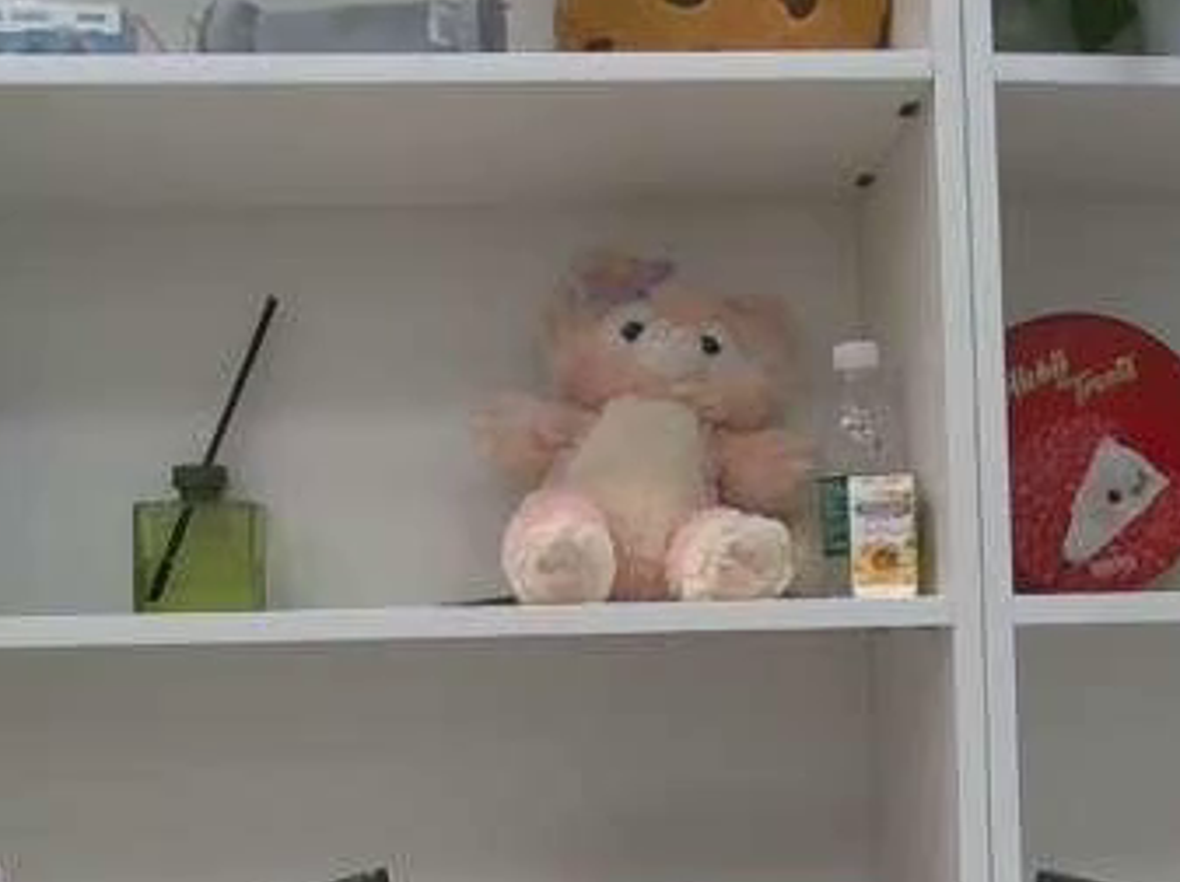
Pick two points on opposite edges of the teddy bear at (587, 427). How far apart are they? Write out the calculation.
True size ≈ 21.1 cm
Endpoints: (481, 430), (778, 424)
Size in the image = √((778 - 481)² + (430 - 424)²) = 297 px
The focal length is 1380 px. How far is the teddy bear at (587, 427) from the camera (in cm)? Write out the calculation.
Depth = focal length · true size / size in the image = 1380 · 21.1 / 297 = 98.0 cm
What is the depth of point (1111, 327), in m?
0.984
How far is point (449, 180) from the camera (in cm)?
95.9
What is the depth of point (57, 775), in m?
0.990
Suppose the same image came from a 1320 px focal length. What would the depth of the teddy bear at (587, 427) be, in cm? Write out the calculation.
Depth = focal length · true size / size in the image = 1320 · 21.1 / 297 = 93.8 cm
